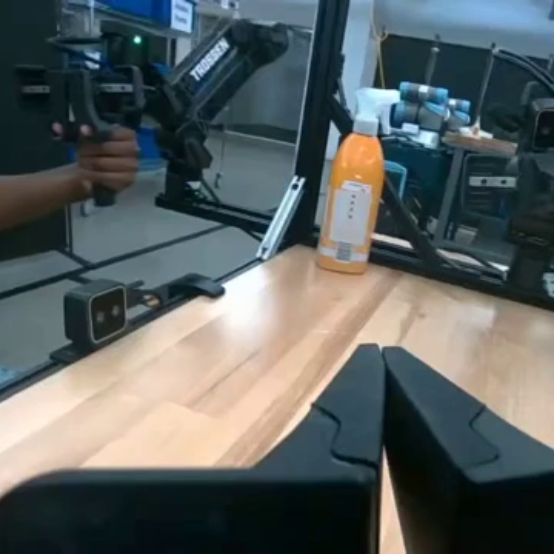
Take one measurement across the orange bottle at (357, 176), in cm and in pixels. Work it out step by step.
Physical size ≈ 24.7 cm
Edge pixels: (340, 271), (373, 90)
Apparent size = √((373 - 340)² + (271 - 90)²) = 184 px
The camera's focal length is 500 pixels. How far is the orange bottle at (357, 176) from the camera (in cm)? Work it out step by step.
Depth = focal length × physical size / apparent size = 500 × 24.7 / 184 = 67.1 cm
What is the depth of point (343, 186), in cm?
67.6
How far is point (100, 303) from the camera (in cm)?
41.7
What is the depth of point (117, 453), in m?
0.32
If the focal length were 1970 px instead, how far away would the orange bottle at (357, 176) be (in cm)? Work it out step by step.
Depth = focal length × physical size / apparent size = 1970 × 24.7 / 184 = 264.5 cm
